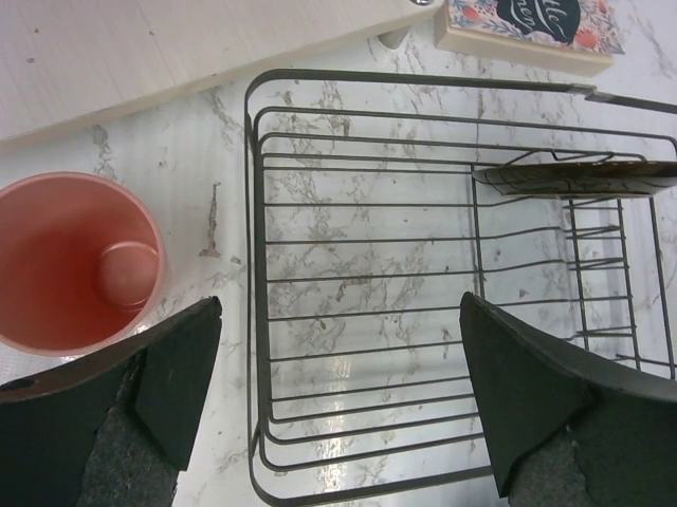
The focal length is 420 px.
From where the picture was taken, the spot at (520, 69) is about 439 mm away.
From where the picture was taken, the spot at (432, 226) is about 388 mm away.
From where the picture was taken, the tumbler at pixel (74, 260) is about 278 mm away.
